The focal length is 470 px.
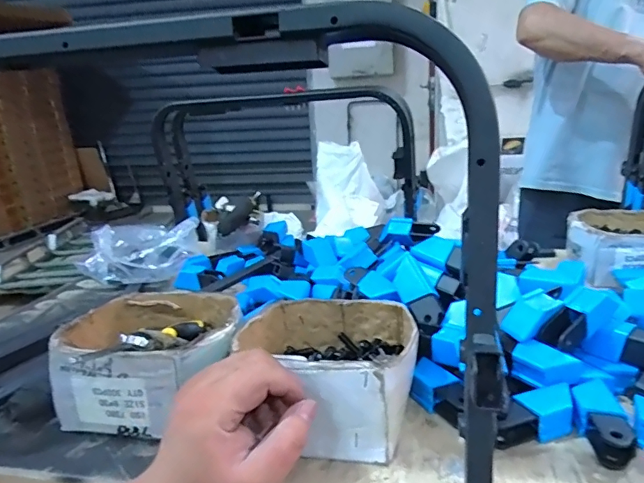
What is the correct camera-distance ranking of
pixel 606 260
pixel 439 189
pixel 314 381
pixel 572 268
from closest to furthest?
pixel 314 381
pixel 572 268
pixel 606 260
pixel 439 189

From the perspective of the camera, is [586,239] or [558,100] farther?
[558,100]

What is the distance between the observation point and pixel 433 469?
35.7cm

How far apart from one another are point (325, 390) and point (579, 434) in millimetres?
214

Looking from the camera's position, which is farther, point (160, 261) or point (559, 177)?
point (559, 177)

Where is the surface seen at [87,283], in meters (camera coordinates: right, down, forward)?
(-0.410, 0.074, 0.845)

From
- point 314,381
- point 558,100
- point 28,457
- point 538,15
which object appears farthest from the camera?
point 558,100

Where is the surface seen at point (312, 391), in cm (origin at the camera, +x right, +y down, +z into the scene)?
(-0.7, 11.9, 36.9)

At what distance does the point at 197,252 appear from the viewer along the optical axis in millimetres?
824

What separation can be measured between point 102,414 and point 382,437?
0.25m

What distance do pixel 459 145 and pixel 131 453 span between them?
2552mm

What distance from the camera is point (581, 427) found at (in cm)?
37.4

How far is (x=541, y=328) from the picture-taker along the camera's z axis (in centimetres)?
42.5

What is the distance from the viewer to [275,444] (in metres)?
0.31

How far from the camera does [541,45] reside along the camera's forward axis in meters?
1.06

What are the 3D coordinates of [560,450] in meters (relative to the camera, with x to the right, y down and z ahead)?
(0.191, 0.167, 0.364)

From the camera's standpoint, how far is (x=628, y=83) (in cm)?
106.0

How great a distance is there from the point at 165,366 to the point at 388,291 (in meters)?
0.24

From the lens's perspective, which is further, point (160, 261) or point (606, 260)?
point (160, 261)

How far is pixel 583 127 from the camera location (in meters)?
1.14

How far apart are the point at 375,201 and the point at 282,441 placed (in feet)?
6.90

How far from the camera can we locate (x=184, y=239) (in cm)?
79.4

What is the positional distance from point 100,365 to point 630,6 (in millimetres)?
1368
